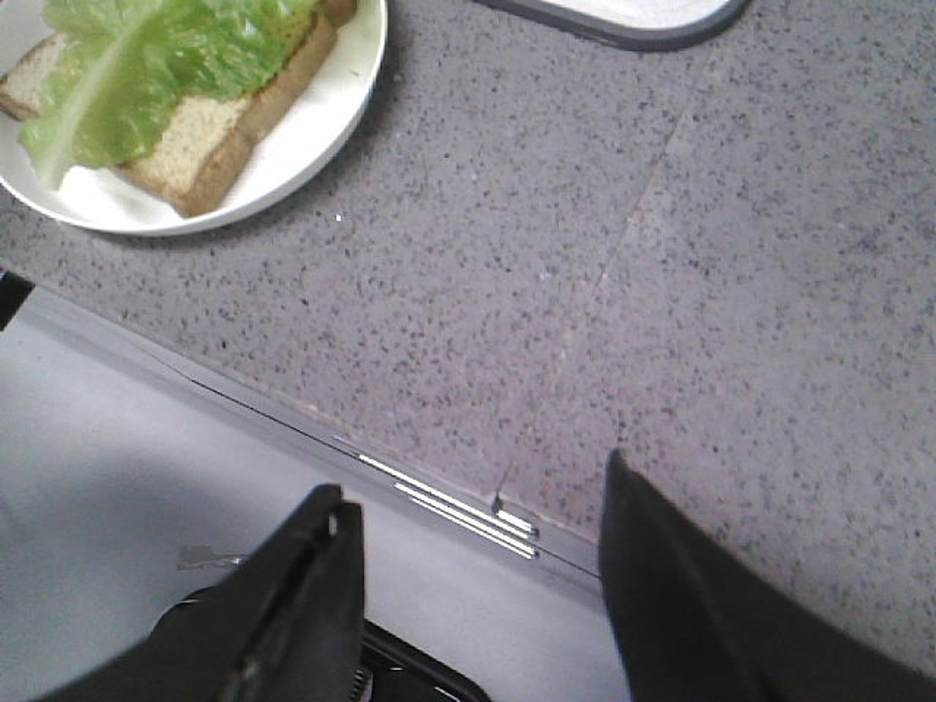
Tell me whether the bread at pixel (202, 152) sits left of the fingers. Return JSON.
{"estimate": true}
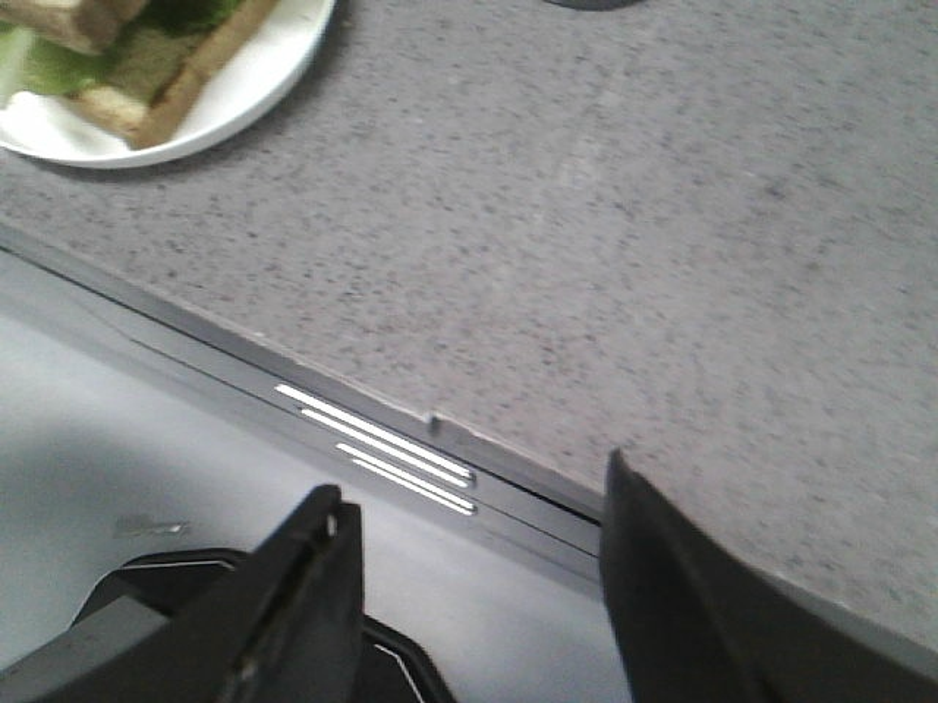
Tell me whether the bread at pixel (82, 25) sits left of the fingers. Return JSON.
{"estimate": true}
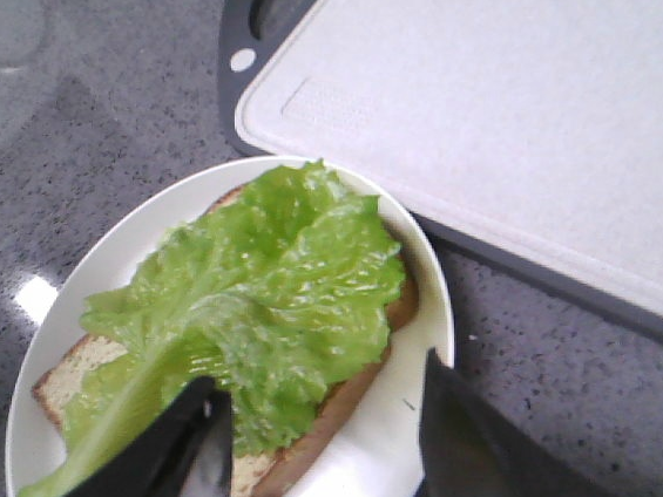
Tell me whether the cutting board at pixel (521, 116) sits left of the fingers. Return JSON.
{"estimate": false}
